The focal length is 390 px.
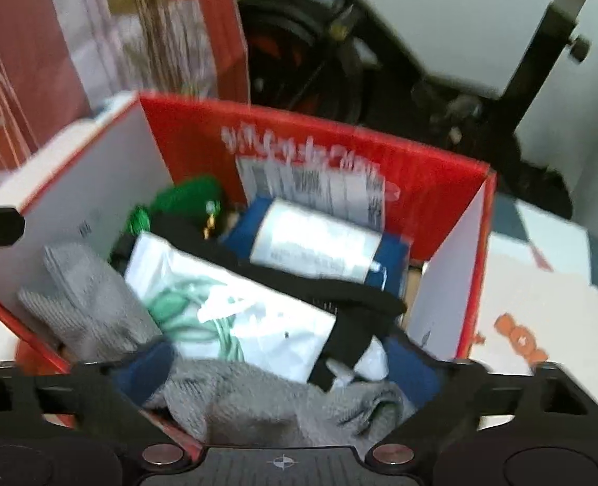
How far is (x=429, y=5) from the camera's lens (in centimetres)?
85.3

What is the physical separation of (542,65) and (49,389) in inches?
32.61

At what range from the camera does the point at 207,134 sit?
322mm

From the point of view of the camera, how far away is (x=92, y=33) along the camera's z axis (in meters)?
0.491

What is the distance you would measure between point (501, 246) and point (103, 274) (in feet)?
1.191

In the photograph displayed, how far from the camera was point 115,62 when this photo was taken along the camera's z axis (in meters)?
0.557

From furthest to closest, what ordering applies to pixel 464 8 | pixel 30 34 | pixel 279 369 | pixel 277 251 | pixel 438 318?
pixel 464 8 → pixel 30 34 → pixel 277 251 → pixel 279 369 → pixel 438 318

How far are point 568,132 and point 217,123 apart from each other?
1039 mm

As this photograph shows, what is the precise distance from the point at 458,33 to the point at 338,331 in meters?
0.959

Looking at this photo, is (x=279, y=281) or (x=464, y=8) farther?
(x=464, y=8)

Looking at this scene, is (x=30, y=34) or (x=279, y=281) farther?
(x=30, y=34)

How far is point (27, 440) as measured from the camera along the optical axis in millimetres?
49

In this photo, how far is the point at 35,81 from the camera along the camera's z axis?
1.453 ft

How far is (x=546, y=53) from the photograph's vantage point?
0.569 m

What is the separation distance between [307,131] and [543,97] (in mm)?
941

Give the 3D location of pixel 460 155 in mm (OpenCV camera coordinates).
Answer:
(284, -154, 637)

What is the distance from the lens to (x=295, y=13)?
771 millimetres

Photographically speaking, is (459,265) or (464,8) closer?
(459,265)

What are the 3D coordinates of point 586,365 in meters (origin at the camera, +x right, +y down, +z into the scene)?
(0.260, 0.108, 0.269)

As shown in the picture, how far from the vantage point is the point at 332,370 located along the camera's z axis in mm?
239

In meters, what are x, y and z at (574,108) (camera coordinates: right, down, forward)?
(0.758, -0.366, 0.829)

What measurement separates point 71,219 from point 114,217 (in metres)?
0.049

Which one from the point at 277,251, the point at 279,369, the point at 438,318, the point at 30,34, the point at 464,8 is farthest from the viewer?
the point at 464,8
